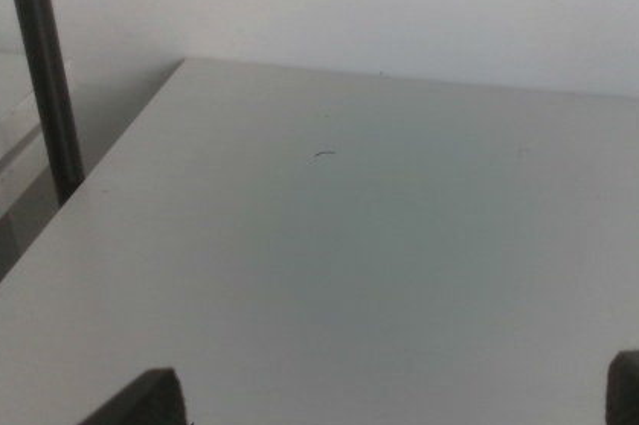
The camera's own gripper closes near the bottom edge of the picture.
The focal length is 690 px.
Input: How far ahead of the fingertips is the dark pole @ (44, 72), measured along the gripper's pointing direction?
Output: 11.8 in
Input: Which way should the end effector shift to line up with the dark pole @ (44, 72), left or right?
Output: Left
